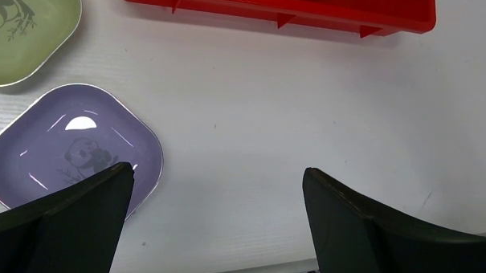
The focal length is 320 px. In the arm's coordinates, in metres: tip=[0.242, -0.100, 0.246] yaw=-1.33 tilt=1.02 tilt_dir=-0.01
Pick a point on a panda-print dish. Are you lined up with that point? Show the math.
Panda-print dish: at (76, 131)
Going straight down, the gripper lands at: (150, 165)
Offset right in the picture ≈ -0.077 m
Offset up in the picture ≈ 0.038 m
Picture right, in the arm's axes = (cos(yaw), sin(yaw)) = (cos(-1.33), sin(-1.33)) = (0.238, -0.971)
Picture up, in the arm's axes = (-sin(yaw), cos(yaw)) = (0.971, 0.238)
Move = offset right × picture right + offset up × picture up = -0.077 × (0.238, -0.971) + 0.038 × (0.971, 0.238) = (0.019, 0.084) m
Target = tip + move = (0.242, -0.100) + (0.019, 0.084) = (0.261, -0.016) m
Distance to move = √(0.019² + 0.084²) = 0.086 m
Lined up (within 0.02 m)? 0.086 ≥ 0.02, so no
